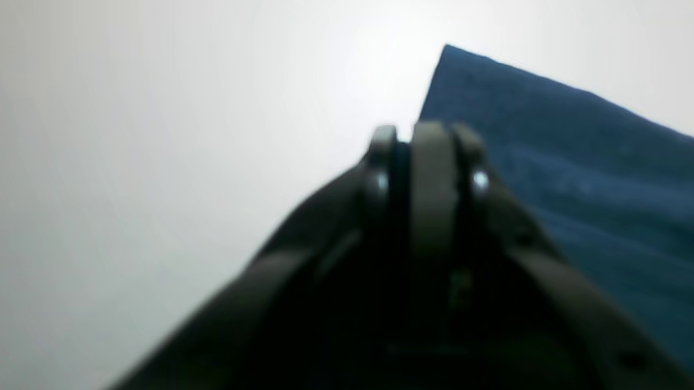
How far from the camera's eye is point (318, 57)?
0.585ft

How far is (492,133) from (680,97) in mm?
76

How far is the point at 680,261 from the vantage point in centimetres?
15.1

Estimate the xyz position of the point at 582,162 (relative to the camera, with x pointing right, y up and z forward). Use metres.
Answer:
(0.076, 0.011, 0.158)

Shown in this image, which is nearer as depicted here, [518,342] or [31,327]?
[518,342]

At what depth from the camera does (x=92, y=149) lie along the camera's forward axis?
0.17m

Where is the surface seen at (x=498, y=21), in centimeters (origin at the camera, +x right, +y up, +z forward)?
(5.5, 6.3, 18.2)

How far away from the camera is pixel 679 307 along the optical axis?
14.7 centimetres

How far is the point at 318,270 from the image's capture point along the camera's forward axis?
0.08 metres

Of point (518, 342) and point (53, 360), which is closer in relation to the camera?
point (518, 342)

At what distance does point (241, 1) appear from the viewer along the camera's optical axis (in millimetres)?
184

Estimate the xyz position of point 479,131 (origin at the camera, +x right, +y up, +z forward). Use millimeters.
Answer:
(42, 20, 162)

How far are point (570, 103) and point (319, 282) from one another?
0.12 m

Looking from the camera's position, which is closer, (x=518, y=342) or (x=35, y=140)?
(x=518, y=342)

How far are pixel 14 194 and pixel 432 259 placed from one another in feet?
0.44

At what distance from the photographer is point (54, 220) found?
16.4cm

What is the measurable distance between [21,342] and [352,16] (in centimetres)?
14.0

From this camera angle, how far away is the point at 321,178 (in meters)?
0.17

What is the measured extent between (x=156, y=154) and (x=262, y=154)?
0.106 ft

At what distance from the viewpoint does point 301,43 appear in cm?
18.0

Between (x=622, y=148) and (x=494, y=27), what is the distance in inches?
2.45
